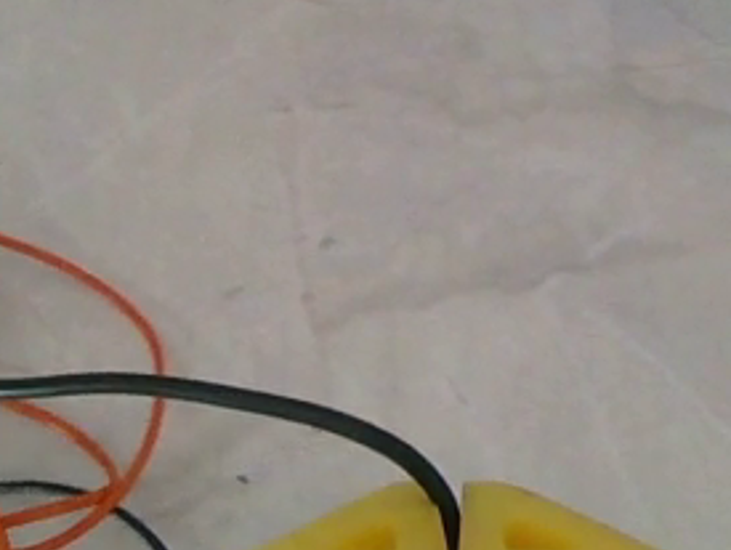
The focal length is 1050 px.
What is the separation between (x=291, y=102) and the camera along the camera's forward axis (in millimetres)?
192

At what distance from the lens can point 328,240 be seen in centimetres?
18.3

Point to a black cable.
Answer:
[134,386]

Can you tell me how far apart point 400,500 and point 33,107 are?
0.134 meters

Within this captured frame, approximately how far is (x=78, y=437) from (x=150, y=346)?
0.70 inches

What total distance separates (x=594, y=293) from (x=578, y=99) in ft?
0.121

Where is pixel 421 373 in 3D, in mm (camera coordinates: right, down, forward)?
(9, 16, 175)

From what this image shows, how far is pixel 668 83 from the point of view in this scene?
0.612 ft

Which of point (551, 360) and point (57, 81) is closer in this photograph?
point (551, 360)

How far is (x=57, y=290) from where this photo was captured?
0.605 feet

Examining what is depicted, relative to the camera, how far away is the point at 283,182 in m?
0.187

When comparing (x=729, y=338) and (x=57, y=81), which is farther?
(x=57, y=81)

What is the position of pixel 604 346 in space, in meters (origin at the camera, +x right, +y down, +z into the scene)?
(0.040, 0.012, 0.173)

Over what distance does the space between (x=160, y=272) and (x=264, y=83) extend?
4.0 cm

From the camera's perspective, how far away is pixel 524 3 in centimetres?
19.4

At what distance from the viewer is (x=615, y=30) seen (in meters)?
0.191

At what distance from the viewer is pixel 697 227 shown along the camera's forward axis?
178mm
